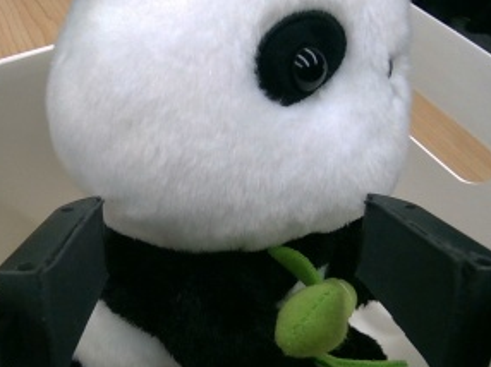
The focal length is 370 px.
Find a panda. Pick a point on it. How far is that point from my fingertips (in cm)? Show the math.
Where the fingertips would meet: pixel (231, 213), depth ≈ 11.2 cm
Panda: pixel (229, 91), depth ≈ 8.6 cm
Forward = object depth − fingertip depth = 8.6 − 11.2 = -2.6 cm
Right of the fingertips ≈ -0.3 cm
Down from the fingertips ≈ -3.0 cm
Total distance = √(forward² + right² + down²) = √((-2.6)² + (-0.3)² + (-3.0)²) = 4.0 cm
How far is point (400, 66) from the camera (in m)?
0.104
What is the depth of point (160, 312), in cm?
11.2
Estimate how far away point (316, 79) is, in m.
0.095
